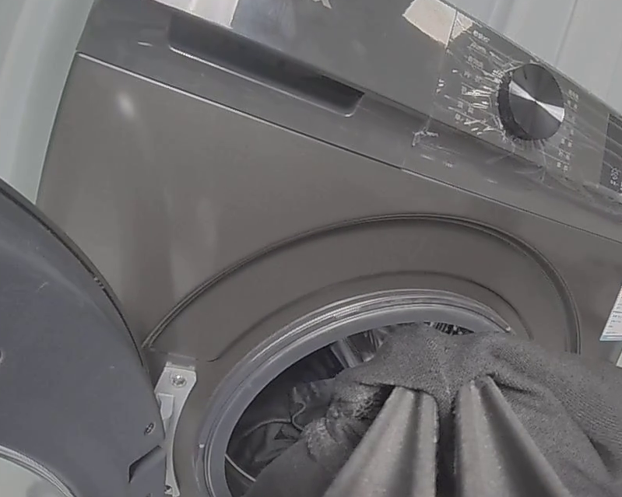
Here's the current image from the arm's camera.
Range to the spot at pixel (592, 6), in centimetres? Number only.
79.3
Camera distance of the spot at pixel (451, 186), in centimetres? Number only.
28.0
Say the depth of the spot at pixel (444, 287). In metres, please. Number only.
0.323
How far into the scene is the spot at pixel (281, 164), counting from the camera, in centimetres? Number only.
25.5
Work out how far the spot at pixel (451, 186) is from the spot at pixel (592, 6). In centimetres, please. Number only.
103.2
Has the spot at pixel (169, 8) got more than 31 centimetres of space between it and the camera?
no
